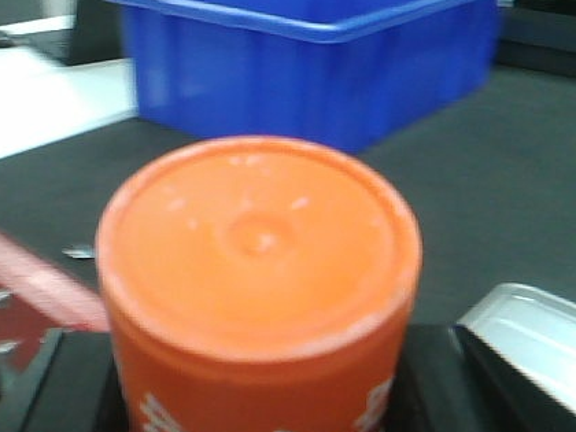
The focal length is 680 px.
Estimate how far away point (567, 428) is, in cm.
8.3
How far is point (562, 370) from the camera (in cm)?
47.5
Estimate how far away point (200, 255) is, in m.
0.086
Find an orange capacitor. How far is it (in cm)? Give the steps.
Location: (258, 258)
Opposite edges: (114, 338), (401, 338)
Span in pixels = 401 - 114 = 287 px
Real span ~ 3.7 cm
Distance = focal length * real span / span in pixels = 680 * 3.7 / 287 = 8.8 cm
